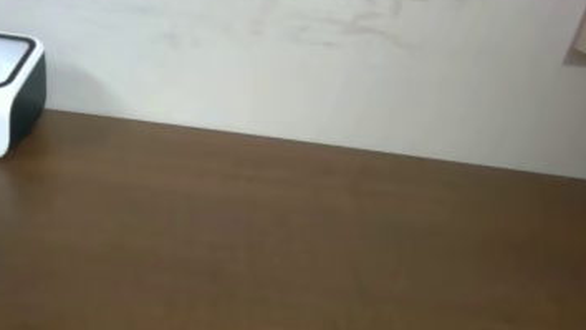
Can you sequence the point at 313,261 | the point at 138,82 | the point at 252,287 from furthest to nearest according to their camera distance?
the point at 138,82 > the point at 313,261 > the point at 252,287

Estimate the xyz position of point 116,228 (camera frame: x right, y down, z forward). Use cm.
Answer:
(-14.3, 5.1, 41.9)

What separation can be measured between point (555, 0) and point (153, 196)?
0.44 metres

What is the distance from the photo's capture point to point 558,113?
2.101ft

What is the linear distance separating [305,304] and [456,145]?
0.34m

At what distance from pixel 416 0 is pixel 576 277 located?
0.982 ft

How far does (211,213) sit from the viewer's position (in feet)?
1.53

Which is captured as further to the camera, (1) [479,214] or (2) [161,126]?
(2) [161,126]

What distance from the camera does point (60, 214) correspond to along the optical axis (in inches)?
16.55

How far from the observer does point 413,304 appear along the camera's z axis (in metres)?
0.41

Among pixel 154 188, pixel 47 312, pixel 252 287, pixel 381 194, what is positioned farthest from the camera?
pixel 381 194

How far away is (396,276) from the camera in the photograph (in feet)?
1.43

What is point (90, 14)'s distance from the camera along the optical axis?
56.1 centimetres

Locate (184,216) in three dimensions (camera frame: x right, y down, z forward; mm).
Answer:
(-94, 44, 453)

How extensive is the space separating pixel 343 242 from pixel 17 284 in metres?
0.26

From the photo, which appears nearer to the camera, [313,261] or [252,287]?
[252,287]

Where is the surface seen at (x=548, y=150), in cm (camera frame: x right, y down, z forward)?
(28.7, -1.6, 66.0)

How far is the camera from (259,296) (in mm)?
380

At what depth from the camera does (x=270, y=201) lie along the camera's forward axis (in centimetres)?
50.3

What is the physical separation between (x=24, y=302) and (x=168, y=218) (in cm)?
14.6

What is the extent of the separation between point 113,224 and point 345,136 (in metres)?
0.31

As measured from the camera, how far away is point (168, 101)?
611 mm
